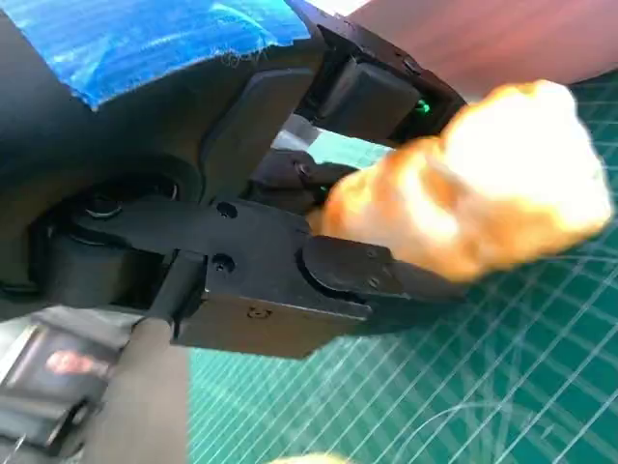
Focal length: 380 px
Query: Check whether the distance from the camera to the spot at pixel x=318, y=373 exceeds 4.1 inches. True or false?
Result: True
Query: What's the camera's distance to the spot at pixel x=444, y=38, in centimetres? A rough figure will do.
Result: About 13 centimetres
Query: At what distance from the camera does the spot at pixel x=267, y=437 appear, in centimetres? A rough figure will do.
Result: About 18 centimetres
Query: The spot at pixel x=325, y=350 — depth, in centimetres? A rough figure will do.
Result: About 18 centimetres
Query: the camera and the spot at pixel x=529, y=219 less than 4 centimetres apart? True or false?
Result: False
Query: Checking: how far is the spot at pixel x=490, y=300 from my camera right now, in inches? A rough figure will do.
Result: About 5 inches
